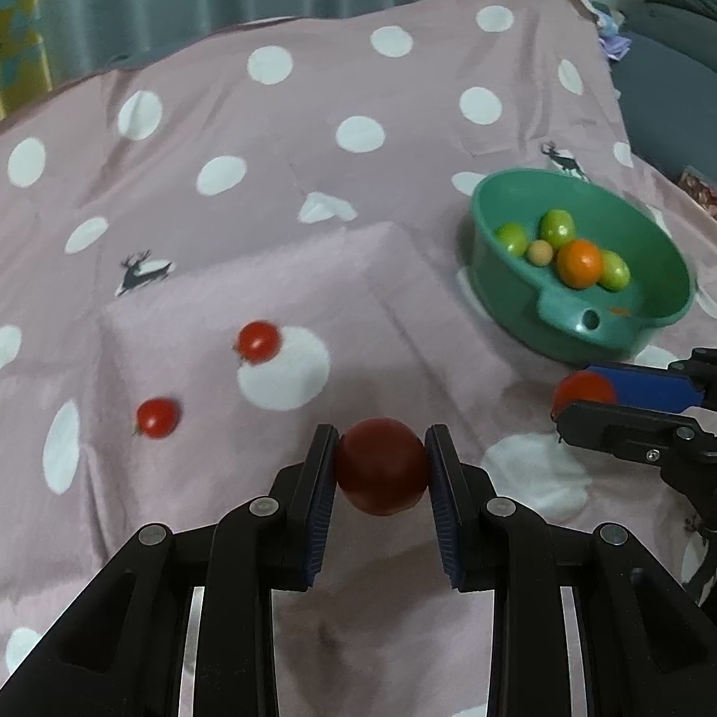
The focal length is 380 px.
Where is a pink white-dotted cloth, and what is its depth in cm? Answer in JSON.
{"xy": [292, 173], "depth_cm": 43.3}
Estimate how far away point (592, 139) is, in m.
0.51
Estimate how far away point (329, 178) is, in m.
0.43
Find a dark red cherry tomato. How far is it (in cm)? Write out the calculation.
Pixel: (258, 343)
Edges: (248, 362), (268, 322)
Apparent size = sqrt((268 - 248)**2 + (362 - 322)**2) = 45 px
True size ~ 3.2 cm
Distance = focal length * true size / apparent size = 380 * 3.2 / 45 = 27.0 cm
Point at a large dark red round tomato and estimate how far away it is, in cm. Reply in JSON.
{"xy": [381, 460], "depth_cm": 10.2}
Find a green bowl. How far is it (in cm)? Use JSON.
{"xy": [572, 326], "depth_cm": 20.7}
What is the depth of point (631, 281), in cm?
32.3
